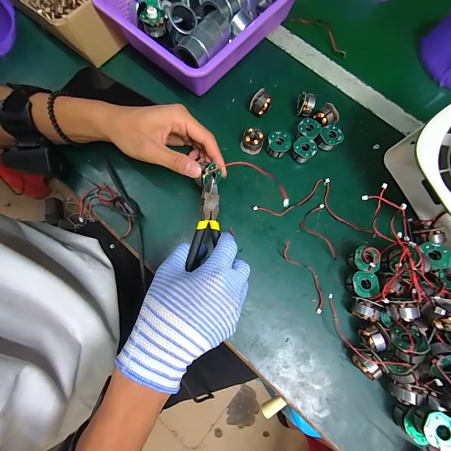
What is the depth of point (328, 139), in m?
0.31
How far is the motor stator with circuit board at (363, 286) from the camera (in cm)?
27.3
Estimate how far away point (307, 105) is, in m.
0.32
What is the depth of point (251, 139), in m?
0.31
